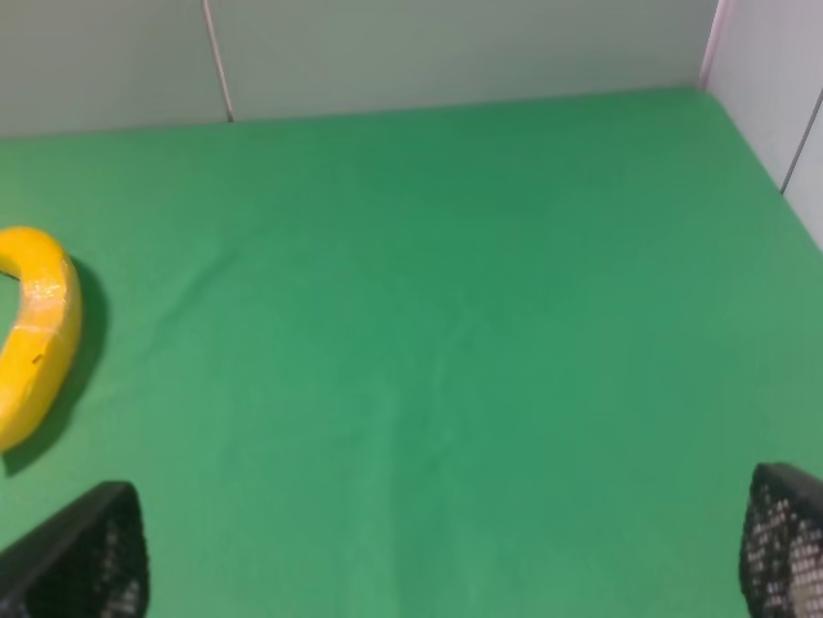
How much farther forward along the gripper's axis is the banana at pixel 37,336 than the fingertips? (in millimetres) Estimated 318 mm.
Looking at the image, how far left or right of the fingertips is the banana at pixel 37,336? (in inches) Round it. 8 in to the left, roughly.
